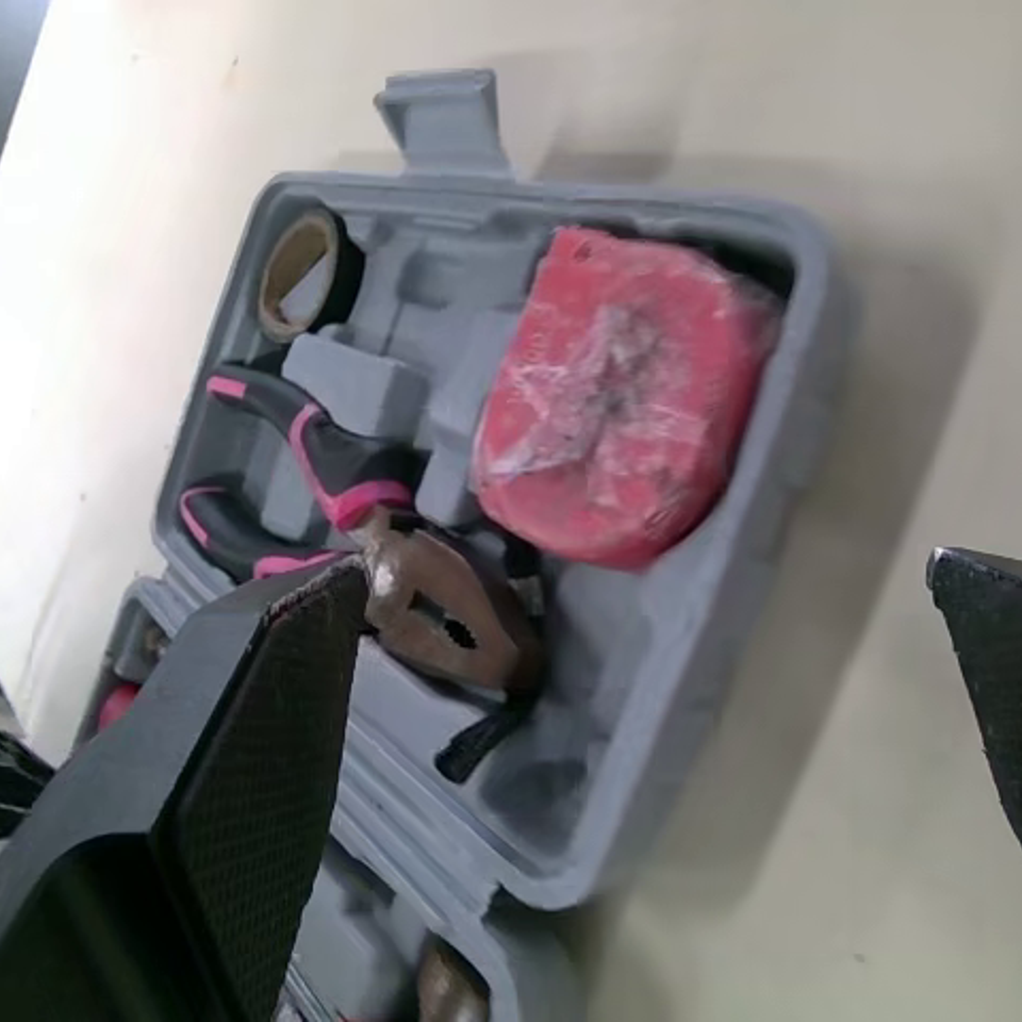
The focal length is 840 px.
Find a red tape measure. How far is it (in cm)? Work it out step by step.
Position in the image: (620, 392)
Endpoints: (560, 557), (682, 248)
Apparent size = √((682 - 560)² + (557 - 248)²) = 332 px
True size ≈ 5.3 cm
Distance from the camera = focal length × true size / apparent size = 840 × 5.3 / 332 = 13.4 cm
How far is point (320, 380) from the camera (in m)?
0.214
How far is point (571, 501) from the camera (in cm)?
13.9
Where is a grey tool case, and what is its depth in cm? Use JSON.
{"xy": [816, 363], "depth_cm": 12.5}
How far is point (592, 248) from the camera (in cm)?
14.4
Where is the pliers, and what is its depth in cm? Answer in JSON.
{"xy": [348, 460], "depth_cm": 19.1}
